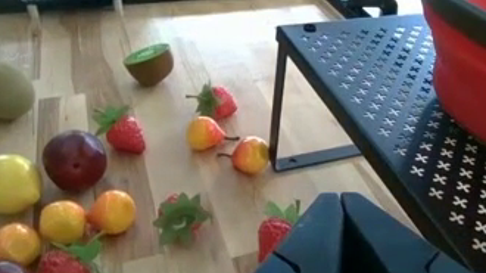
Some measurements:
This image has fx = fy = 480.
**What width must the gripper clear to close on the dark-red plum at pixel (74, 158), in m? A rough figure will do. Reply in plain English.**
The estimated width of the dark-red plum at pixel (74, 158) is 0.04 meters.

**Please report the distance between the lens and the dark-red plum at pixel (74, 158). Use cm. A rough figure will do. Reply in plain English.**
The distance from the camera to the dark-red plum at pixel (74, 158) is 37 centimeters.

